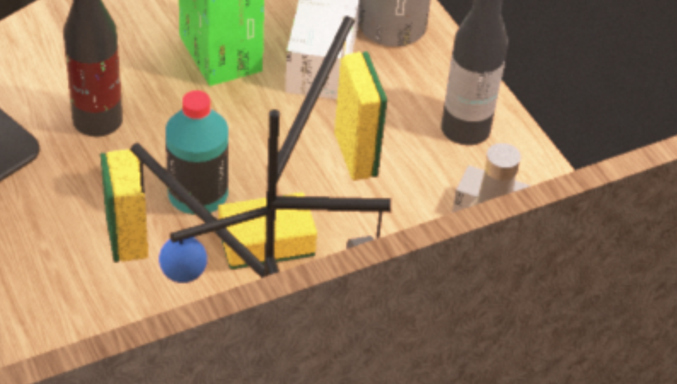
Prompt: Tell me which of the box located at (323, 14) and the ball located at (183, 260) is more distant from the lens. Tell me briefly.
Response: The box is deeper.

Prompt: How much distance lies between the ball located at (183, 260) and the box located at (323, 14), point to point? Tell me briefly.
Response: Roughly 67 centimetres.

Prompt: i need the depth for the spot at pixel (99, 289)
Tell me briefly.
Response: It's 160 centimetres away.

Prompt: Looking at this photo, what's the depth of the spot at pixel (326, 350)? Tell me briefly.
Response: Maybe 109 centimetres.

